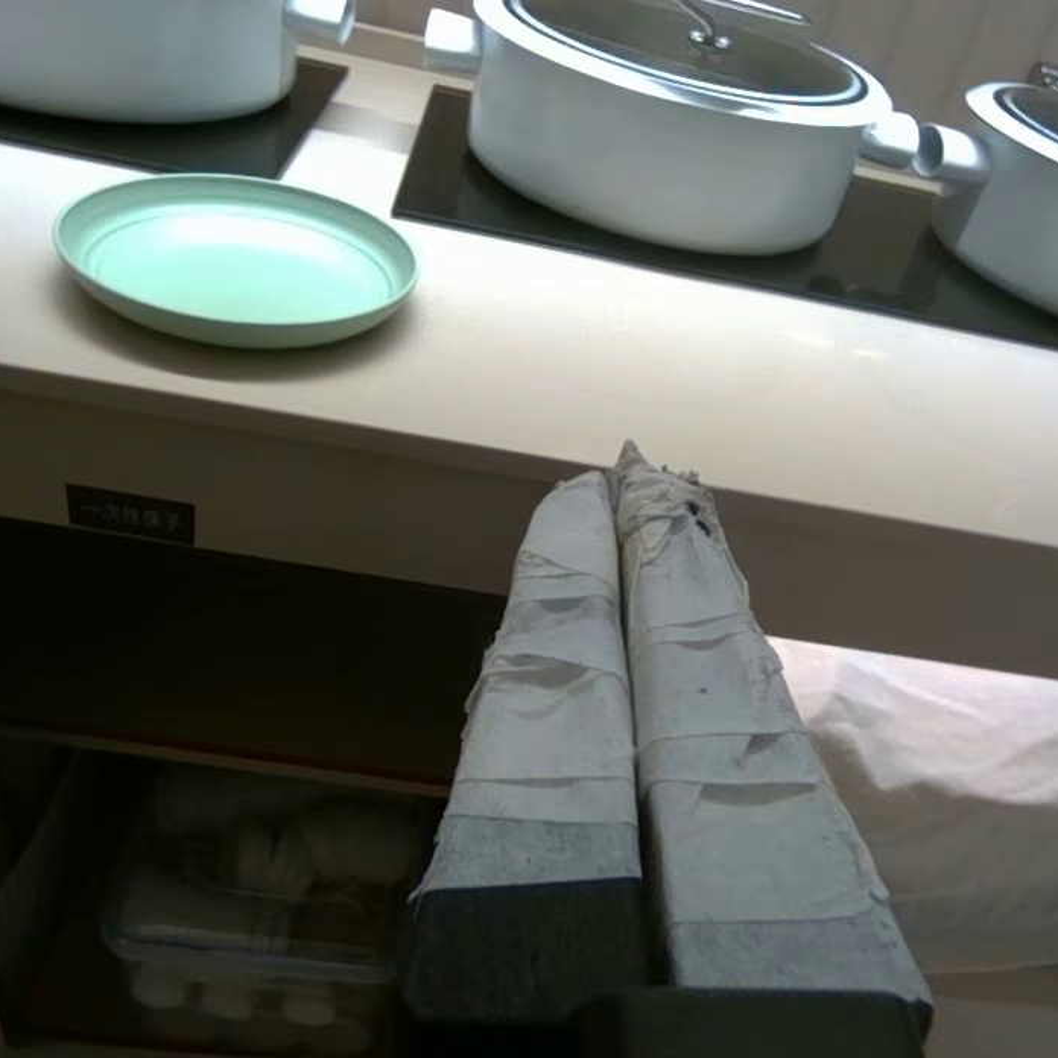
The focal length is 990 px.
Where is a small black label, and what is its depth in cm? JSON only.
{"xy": [131, 514], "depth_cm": 54.0}
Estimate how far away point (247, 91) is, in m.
0.762
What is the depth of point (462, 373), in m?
0.550
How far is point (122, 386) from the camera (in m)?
0.474
